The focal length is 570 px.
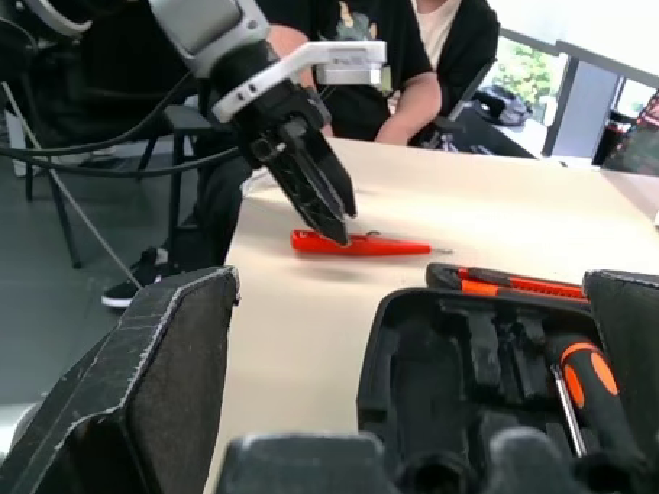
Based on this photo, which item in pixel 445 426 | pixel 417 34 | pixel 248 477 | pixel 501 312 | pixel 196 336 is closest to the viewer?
pixel 248 477

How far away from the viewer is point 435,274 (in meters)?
0.36

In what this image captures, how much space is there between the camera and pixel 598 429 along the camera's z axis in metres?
0.24

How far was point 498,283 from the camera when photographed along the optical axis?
35.2 cm

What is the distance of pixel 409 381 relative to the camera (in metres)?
0.28

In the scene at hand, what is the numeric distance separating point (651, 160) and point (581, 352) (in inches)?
29.81

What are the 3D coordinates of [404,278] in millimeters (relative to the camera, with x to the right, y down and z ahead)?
(52, 22, 390)

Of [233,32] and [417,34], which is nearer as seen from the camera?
[233,32]

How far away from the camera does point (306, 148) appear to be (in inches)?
14.10

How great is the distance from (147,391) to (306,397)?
0.719 feet

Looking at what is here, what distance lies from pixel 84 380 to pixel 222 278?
3.6 centimetres

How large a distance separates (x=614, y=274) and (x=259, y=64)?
0.966 ft

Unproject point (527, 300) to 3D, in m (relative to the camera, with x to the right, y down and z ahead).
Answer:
(0.113, 0.030, 0.315)

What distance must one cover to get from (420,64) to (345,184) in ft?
2.66

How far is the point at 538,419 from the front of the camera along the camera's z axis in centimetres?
25.5

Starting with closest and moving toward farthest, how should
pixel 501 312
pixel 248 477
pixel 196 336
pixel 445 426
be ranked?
1. pixel 248 477
2. pixel 196 336
3. pixel 445 426
4. pixel 501 312

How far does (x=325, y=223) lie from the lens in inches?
14.86

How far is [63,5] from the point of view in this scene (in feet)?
1.11

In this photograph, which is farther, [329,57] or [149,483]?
[329,57]

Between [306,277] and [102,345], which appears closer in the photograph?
[102,345]

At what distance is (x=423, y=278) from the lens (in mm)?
394

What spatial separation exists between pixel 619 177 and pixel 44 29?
0.63 meters

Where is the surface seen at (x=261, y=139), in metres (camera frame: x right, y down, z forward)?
(-0.041, -0.066, 0.356)
